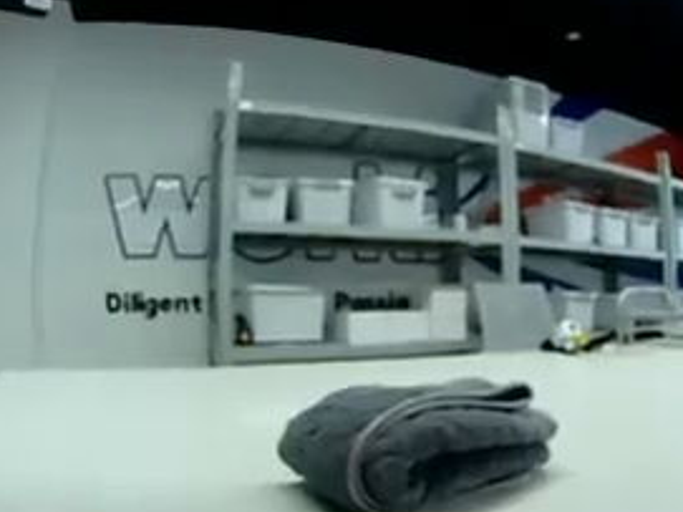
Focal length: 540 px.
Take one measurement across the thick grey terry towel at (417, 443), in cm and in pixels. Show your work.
Real size ≈ 7.6 cm
Edges: (414, 388), (422, 506)
Apparent size = √((422 − 414)² + (506 − 388)²) = 118 px
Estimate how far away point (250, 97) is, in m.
2.89
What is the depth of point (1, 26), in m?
1.97
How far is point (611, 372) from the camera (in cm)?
100.8
